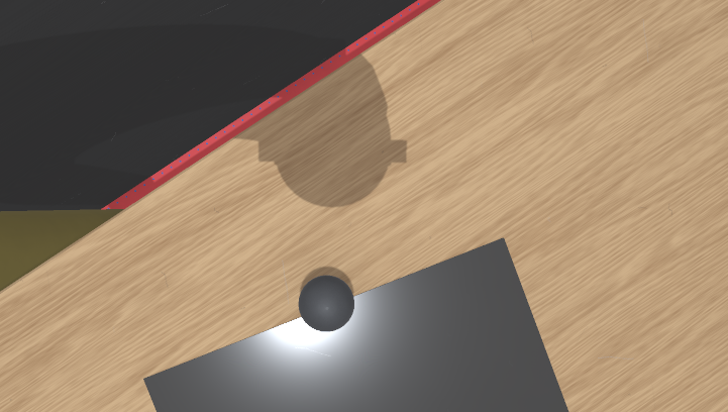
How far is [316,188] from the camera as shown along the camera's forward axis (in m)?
0.47

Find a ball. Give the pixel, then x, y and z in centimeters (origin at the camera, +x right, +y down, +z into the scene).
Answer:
(326, 303), at (-2.7, 7.1, 42.6)

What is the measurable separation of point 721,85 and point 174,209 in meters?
0.46

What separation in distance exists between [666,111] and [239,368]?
0.40 m

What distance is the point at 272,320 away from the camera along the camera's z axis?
0.47m

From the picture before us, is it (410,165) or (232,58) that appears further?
(232,58)

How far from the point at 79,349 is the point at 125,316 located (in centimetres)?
4.5

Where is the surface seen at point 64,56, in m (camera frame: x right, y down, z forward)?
(-0.275, -0.137, 0.534)

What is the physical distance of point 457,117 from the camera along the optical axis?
0.48 m

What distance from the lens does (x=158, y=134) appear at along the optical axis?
967mm

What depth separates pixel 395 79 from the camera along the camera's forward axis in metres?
0.47

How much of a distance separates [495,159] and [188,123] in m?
0.69

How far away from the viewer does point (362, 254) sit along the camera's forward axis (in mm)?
472

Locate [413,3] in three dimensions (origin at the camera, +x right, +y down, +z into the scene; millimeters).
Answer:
(105, -430, 1266)

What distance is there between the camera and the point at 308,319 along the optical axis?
0.43 metres

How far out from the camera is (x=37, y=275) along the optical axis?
0.45 meters
